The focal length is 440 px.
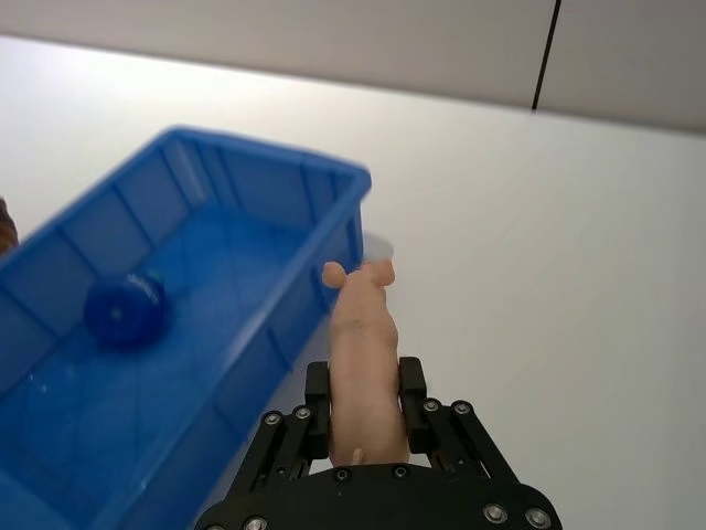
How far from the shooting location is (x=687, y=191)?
0.337m

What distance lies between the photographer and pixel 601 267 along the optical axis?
0.982 feet

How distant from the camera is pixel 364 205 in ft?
1.204

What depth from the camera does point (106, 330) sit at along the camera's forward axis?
0.921 ft

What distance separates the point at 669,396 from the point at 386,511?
0.709ft

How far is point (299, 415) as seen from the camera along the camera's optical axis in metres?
0.145

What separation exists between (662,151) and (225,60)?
1.664 feet

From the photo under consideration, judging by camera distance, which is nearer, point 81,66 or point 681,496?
point 681,496

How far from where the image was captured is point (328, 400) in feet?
0.504

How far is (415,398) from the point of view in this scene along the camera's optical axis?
153 mm

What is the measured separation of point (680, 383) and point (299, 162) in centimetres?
26.3

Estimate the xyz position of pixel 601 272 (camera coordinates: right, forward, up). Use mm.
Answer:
(172, 297, -5)

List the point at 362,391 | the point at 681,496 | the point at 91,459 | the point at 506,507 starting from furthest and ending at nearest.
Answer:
the point at 91,459
the point at 681,496
the point at 362,391
the point at 506,507

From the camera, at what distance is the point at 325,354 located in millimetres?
276

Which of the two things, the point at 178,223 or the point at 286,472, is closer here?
the point at 286,472

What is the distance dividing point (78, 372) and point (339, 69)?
0.408 meters

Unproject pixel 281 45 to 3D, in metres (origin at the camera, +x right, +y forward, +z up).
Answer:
(-0.083, 0.517, 0.263)
